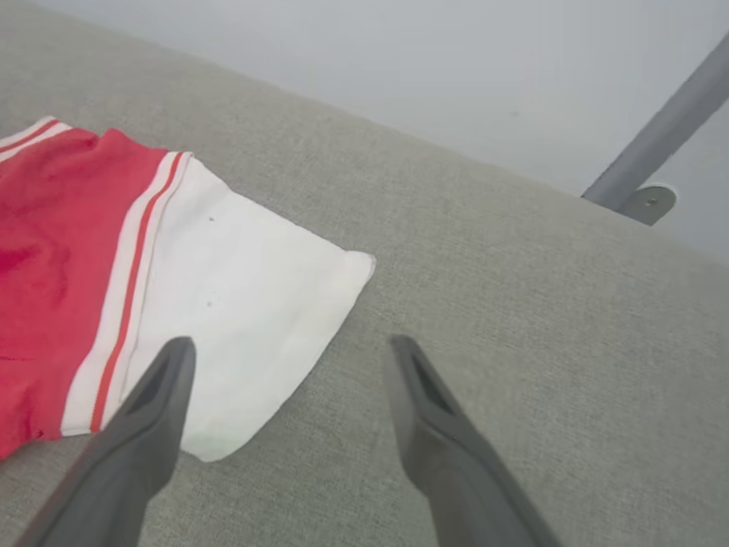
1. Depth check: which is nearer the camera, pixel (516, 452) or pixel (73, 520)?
Pixel (73, 520).
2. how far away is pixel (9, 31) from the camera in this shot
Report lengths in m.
0.303 meters.
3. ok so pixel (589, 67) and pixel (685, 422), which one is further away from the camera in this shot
Pixel (589, 67).
